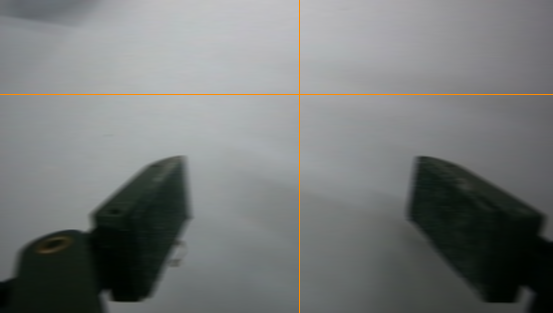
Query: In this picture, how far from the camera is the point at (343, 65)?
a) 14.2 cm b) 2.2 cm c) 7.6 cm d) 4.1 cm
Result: a
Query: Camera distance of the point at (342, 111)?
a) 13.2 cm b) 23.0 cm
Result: a
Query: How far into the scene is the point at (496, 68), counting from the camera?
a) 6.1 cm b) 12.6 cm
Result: b
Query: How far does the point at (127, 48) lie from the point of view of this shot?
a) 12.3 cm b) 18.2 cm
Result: b
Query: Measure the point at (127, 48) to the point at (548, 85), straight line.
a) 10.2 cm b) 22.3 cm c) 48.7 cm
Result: b
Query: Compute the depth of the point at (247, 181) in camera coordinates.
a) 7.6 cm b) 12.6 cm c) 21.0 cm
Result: b
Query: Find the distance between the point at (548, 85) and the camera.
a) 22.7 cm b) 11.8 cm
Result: b
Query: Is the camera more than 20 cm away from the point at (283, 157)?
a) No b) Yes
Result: a
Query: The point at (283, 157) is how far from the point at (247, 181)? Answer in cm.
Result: 2.0 cm
